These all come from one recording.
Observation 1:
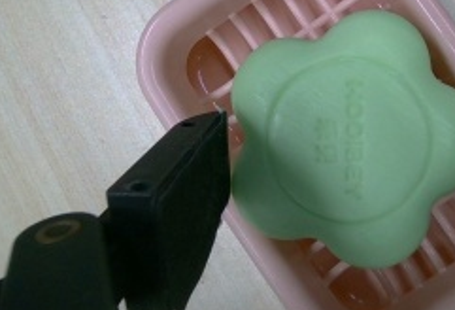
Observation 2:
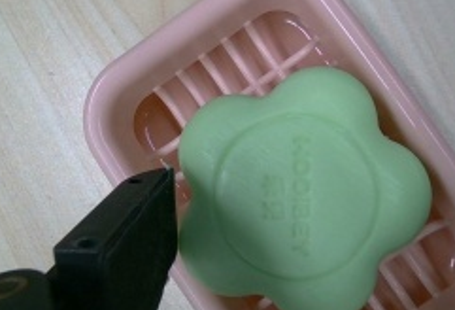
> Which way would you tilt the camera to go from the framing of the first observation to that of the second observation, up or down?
up
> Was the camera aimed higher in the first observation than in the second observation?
no
